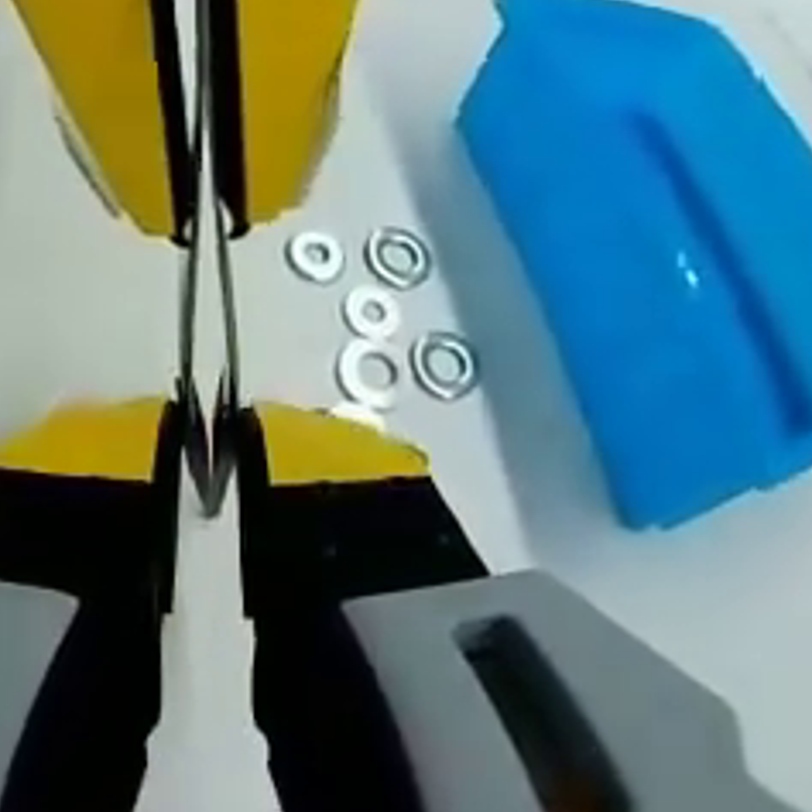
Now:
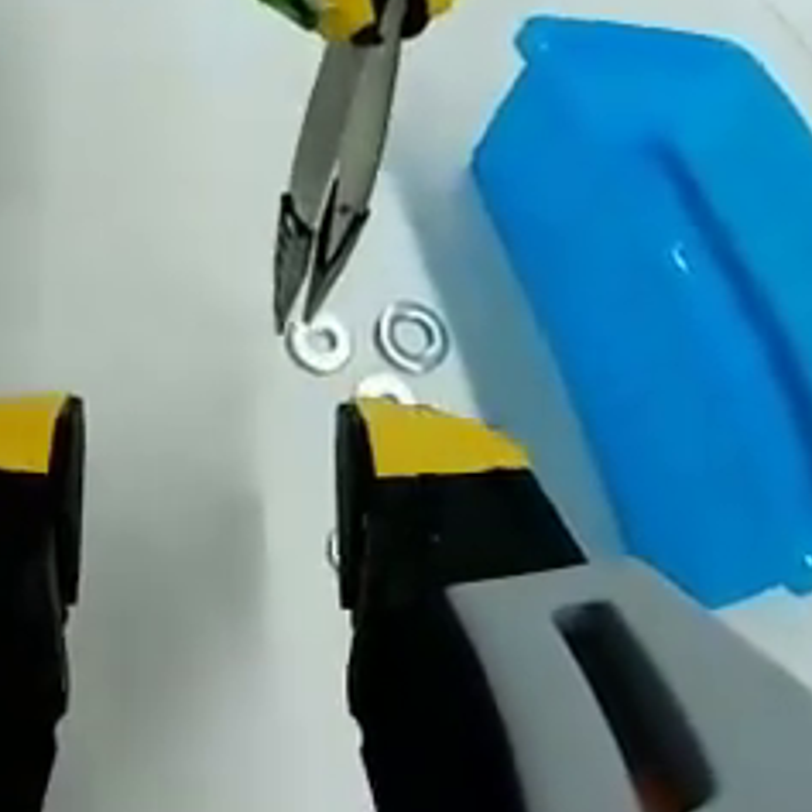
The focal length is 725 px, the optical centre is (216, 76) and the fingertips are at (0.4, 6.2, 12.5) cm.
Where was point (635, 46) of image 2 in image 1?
[609, 17]
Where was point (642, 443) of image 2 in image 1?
[610, 356]
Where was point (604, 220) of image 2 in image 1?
[582, 173]
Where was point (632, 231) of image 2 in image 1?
[608, 184]
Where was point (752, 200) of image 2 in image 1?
[725, 165]
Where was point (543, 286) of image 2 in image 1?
[519, 221]
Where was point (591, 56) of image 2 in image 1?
[566, 23]
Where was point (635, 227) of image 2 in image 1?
[611, 181]
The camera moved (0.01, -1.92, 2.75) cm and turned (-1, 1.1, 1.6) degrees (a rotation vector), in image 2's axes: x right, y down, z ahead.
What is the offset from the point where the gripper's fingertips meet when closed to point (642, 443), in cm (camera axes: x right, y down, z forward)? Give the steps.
Same point in image 1: (610, 356)
Lens distortion: too large to triangulate
Depth ≈ 13.2 cm
Right of the camera ≈ 10.0 cm
Down from the camera ≈ 8.6 cm
From the fingertips = (right, down, depth) − fingertips = (10.0, 8.6, 13.2) − (0.4, 6.2, 12.5) = (9.6, 2.4, 0.7) cm
If I closed now, would that point be between the fingertips? no
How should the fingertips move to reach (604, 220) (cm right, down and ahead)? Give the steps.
Same point in image 1: (582, 173)
Lens distortion: too large to triangulate
Depth ≈ 15.6 cm
Right of the camera ≈ 9.5 cm
Down from the camera ≈ 3.5 cm
From the fingertips = (right, down, depth) − fingertips = (9.5, 3.5, 15.6) − (0.4, 6.2, 12.5) = (9.1, -2.7, 3.1) cm
If I closed now, would that point be between the fingertips? no
